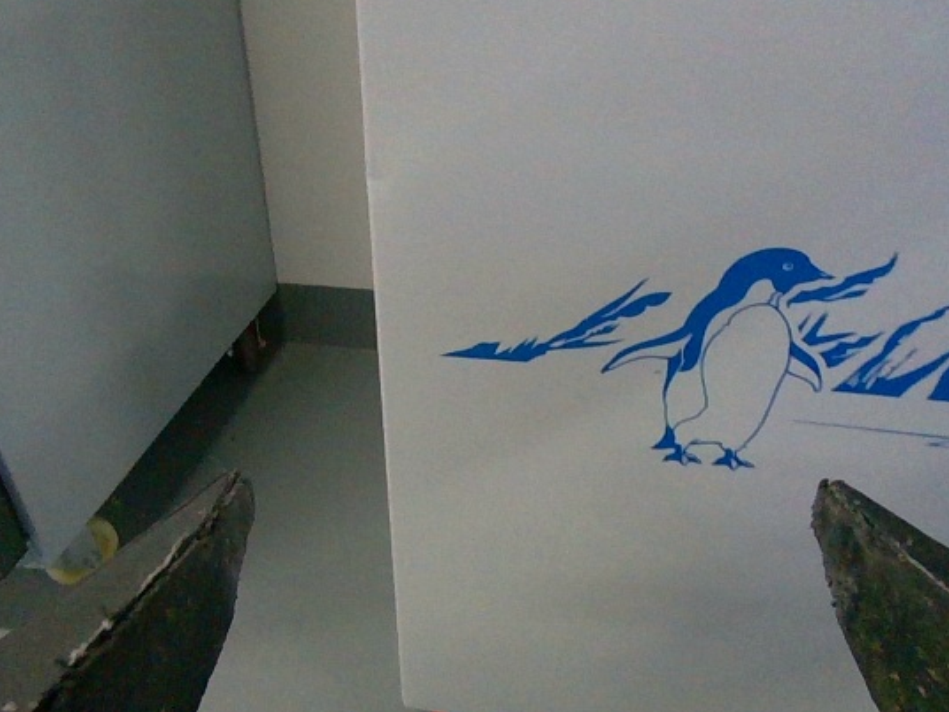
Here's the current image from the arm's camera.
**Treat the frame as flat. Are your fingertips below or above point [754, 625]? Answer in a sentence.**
The fingertips appear above point [754, 625] in the frame.

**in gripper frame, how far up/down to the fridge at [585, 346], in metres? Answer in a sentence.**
Move 0.092 metres down.

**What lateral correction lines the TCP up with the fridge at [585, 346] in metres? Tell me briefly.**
About 0.045 metres right, I think.

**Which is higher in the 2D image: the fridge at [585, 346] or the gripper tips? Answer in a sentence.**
In the 2D image, the fridge at [585, 346] appears higher than the gripper tips.

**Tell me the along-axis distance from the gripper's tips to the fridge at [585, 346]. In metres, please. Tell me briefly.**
Around 0.208 metres forward.

